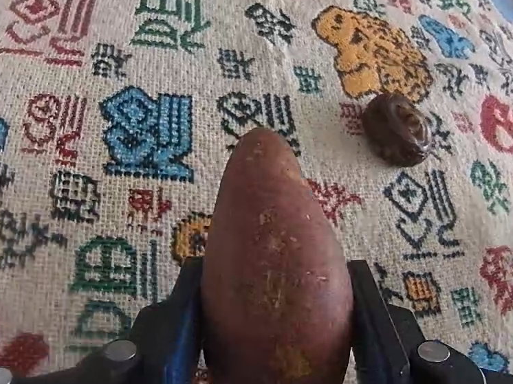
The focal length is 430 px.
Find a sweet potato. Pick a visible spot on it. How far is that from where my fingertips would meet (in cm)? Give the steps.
Where the fingertips would meet: pixel (273, 272), depth: about 13.1 cm
Sweet potato: pixel (274, 283), depth: about 9.0 cm
Ahead = object depth - fingertip depth = 9.0 - 13.1 = -4.1 cm
Right of the fingertips: about 0.0 cm
Down from the fingertips: about -0.8 cm
Straight-line distance = sqrt(ahead^2 + right^2 + down^2) = sqrt((-4.1)^2 + 0.0^2 + (-0.8)^2) = 4.2 cm
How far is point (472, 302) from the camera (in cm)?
20.1
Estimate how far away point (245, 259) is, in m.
0.09
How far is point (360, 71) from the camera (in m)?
0.27
